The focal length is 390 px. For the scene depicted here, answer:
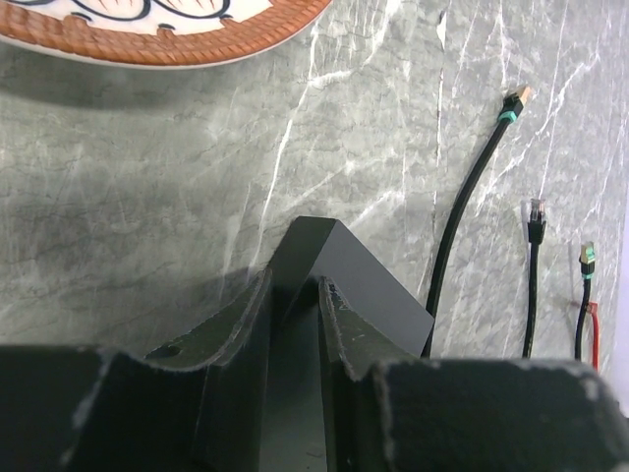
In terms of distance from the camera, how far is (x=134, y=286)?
0.432 ft

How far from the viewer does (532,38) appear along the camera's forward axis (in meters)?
0.335

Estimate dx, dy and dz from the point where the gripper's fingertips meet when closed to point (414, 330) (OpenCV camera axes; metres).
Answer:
(0.056, 0.028, 0.042)

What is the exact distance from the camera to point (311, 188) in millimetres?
181

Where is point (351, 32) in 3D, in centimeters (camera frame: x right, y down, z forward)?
(1.9, -10.2, 19.0)

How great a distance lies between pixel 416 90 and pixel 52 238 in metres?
0.201

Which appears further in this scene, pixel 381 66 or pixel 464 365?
pixel 381 66

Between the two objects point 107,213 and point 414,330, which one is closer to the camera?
point 107,213

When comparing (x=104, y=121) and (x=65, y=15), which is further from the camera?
(x=104, y=121)

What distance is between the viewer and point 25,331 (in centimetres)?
11.2

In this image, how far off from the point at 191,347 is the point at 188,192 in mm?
79

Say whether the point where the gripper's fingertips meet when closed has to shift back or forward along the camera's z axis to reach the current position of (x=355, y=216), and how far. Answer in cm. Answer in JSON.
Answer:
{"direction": "forward", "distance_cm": 5.2}

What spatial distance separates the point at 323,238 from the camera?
0.146m

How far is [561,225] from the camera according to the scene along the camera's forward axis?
42.5cm

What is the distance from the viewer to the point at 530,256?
1.207 ft

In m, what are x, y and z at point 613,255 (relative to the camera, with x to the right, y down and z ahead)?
(0.478, 0.026, 0.604)

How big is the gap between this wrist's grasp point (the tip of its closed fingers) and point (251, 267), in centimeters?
2.4

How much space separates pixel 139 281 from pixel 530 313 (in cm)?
37.3

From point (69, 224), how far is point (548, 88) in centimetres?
42.0

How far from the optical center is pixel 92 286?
0.123 meters

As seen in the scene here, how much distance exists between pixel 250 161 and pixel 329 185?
4.6cm

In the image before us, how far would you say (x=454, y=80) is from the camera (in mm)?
256

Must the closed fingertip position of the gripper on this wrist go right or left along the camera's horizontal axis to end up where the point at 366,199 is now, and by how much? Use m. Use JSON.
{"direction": "right", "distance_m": 0.034}

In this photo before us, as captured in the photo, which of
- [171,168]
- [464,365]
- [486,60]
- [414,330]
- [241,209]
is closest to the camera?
[464,365]

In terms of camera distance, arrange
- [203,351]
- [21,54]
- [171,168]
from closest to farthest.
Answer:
[203,351] < [21,54] < [171,168]

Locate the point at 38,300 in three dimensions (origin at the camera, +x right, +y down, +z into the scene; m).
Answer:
(-0.082, 0.018, 0.114)

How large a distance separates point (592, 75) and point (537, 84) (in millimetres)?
179
